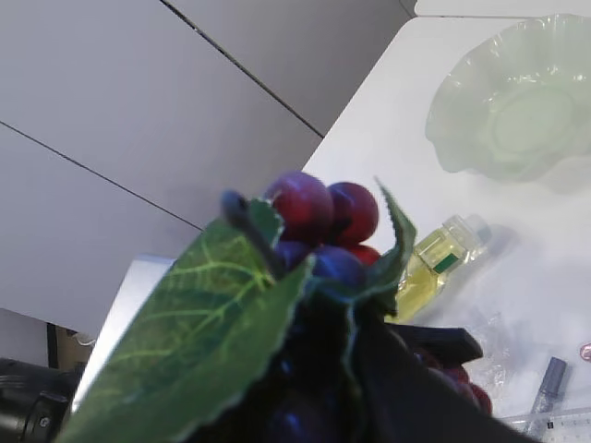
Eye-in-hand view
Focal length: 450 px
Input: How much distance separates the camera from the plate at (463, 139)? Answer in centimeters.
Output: 58.3 centimeters
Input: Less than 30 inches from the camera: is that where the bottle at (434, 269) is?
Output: yes
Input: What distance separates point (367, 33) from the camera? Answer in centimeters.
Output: 126.3 centimeters
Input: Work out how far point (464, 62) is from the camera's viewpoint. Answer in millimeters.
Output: 606 millimeters
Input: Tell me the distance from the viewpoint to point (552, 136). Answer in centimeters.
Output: 52.2 centimeters
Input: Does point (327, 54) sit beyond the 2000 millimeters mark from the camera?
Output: no
